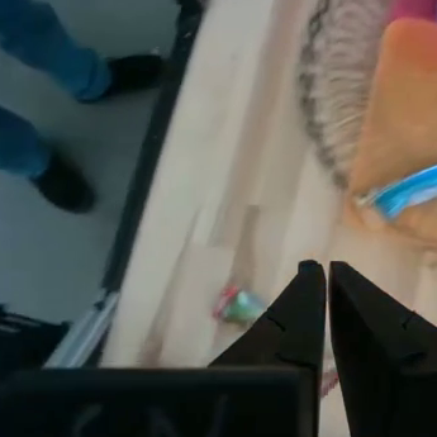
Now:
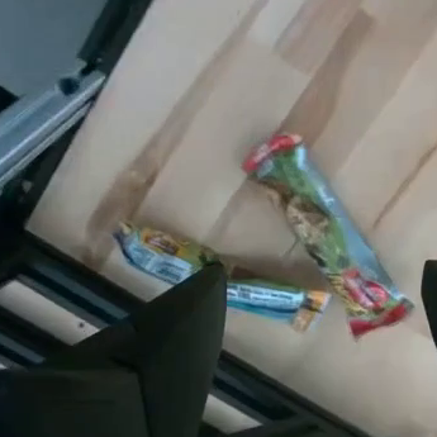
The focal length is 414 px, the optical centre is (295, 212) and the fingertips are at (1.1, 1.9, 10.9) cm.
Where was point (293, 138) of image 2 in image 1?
[235, 288]
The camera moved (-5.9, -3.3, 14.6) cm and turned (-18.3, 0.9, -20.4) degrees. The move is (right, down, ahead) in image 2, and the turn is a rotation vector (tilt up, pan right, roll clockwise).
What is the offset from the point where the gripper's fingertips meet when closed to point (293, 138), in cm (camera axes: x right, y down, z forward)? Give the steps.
Match in image 1: (235, 288)
Lens distortion: small
With the camera's turn undone = (235, 288) rotated by (18.3, -0.9, 20.4) degrees = (229, 130)
Parallax in x = 229 - 293 = -64 px
Pixels from centre = 229 - 295 = -66 px
Depth = (focal length * move right - pixels from centre * move ahead) / parallax = (414 * (-5.9) - (-66) * 14.6) / (-64) = (-2442.6 - (-963.6)) / (-64) = -1479 / (-64) = 23.1 cm
Right of the camera = (x - centre x) * depth / focal length = (293 - 295) * 23.1 / 414 = -0.1 cm
Down from the camera = (y - centre y) * depth / focal length = (138 - 212) * 23.1 / 414 = -4.1 cm
From the fingertips = (right, down, depth) - fingertips = (-0.1, -4.1, 23.1) - (1.1, 1.9, 10.9) = (-1.2, -6.0, 12.2) cm
Between the fingers? no
